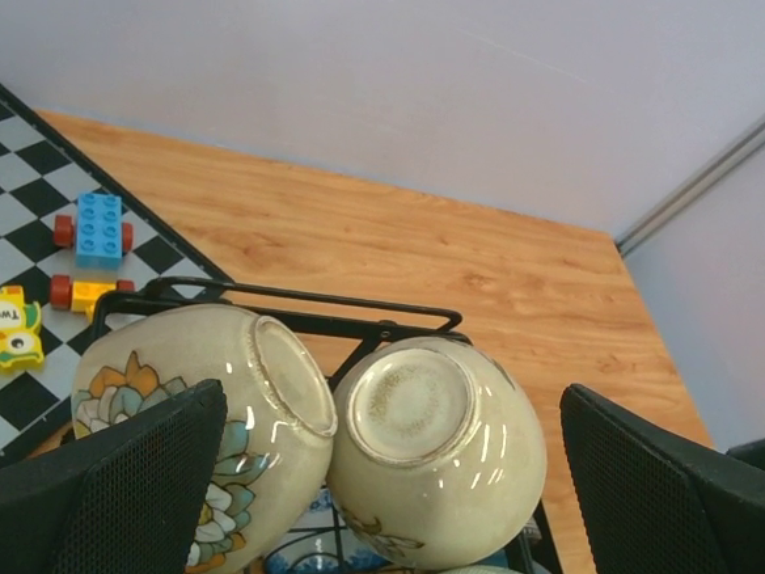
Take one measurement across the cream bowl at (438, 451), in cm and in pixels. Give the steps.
Real size ≈ 10.5 cm
Edges: (428, 567), (449, 339)
Apparent size = √((449 - 428)² + (567 - 339)²) = 229 px
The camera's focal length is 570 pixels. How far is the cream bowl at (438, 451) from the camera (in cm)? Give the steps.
Distance = focal length · real size / apparent size = 570 · 10.5 / 229 = 26.1 cm
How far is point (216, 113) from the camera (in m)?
0.643
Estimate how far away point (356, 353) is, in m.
0.343
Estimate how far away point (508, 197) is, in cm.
88.0
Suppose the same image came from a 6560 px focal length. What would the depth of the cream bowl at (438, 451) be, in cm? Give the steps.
Distance = focal length · real size / apparent size = 6560 · 10.5 / 229 = 300.8 cm
